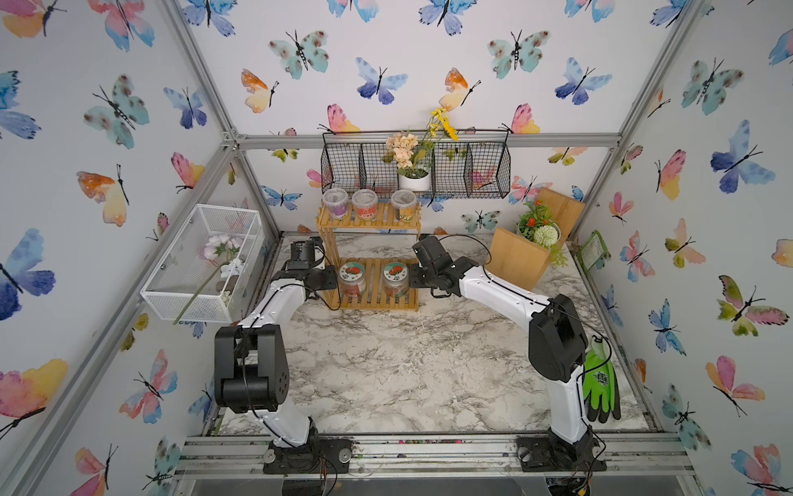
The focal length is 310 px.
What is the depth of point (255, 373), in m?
0.468
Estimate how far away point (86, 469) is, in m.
0.539
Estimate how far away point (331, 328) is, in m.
0.977
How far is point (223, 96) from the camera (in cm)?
87.5
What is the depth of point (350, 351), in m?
0.932
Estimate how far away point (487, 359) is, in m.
0.914
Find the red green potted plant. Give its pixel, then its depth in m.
(536, 226), 0.939 m
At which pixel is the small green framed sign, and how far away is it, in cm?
(595, 248), 112.1 cm
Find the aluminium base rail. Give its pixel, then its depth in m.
(640, 455), 0.764 m
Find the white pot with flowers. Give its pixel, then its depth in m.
(411, 153), 0.837 m
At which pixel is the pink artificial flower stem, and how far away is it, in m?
(219, 248), 0.756 m
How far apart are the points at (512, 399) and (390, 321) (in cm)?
41.4
